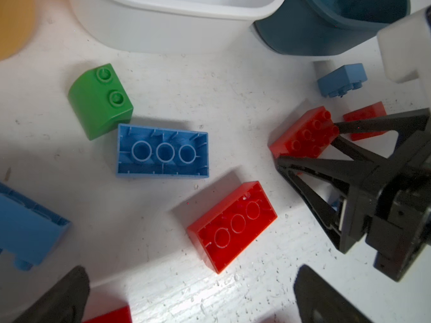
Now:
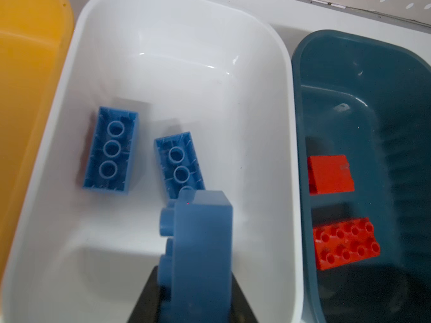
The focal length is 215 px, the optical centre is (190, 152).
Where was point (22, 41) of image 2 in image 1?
out of view
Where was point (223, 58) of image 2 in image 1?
out of view
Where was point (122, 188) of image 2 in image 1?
out of view
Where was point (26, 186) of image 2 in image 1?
out of view
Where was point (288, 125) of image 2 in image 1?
out of view
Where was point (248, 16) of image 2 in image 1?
out of view
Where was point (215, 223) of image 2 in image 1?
moved
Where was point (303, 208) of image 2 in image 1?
out of view
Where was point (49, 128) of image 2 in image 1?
out of view
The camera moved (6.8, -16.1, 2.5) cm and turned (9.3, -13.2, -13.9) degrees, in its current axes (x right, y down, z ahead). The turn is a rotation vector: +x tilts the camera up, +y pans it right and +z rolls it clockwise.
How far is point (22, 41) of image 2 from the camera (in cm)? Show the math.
Match in image 1: out of view, so can't triangulate
Depth by eye ≈ 19.8 cm
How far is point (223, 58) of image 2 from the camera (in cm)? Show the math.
Match in image 1: out of view, so can't triangulate
Depth by eye ≈ 21.8 cm
